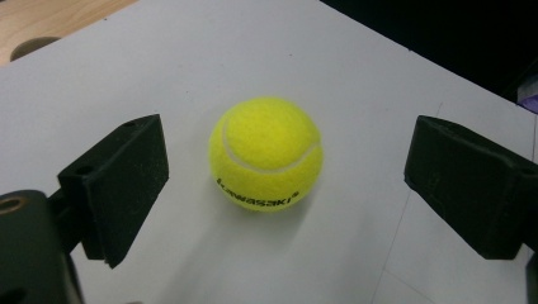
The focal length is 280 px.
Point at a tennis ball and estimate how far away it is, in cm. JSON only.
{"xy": [265, 153], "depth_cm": 13.2}
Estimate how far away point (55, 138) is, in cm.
17.8
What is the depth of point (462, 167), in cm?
7.4
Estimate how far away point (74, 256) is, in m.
0.145
